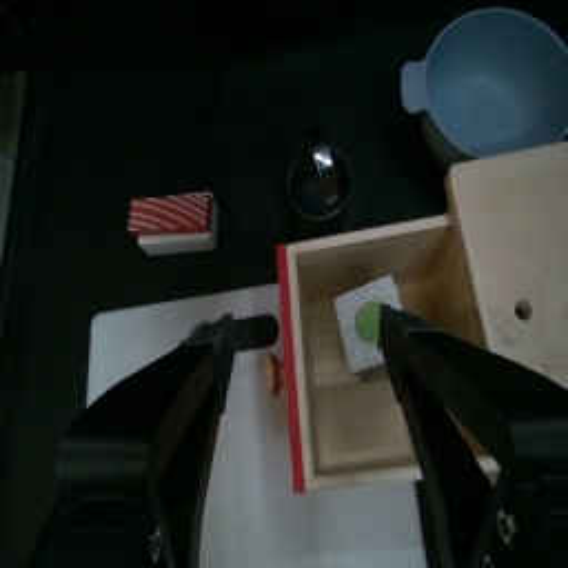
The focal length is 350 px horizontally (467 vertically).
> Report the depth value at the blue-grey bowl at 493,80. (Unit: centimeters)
Somewhere near 37.2 centimeters.
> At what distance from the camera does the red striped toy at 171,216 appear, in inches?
The camera is 13.2 inches from the red striped toy at 171,216.
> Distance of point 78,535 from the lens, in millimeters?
I'd say 67 millimeters.
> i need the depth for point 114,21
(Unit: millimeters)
Estimated at 402 millimeters.
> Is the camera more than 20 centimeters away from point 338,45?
yes
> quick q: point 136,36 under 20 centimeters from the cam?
no
